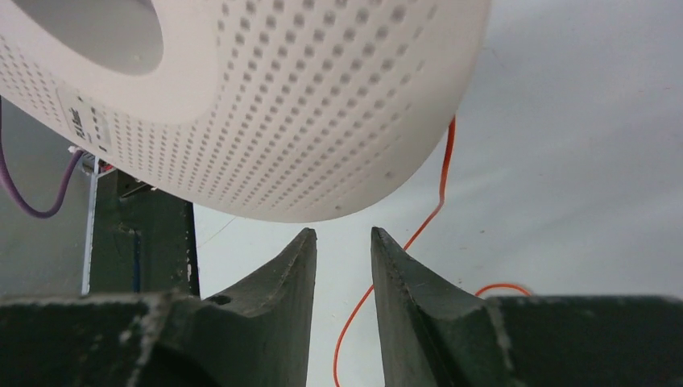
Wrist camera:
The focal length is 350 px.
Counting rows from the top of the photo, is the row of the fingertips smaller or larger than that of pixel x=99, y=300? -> smaller
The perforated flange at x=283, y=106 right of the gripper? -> nope
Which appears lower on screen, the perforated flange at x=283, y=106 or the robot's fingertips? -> the robot's fingertips
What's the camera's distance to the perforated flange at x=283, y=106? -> 9.0 cm
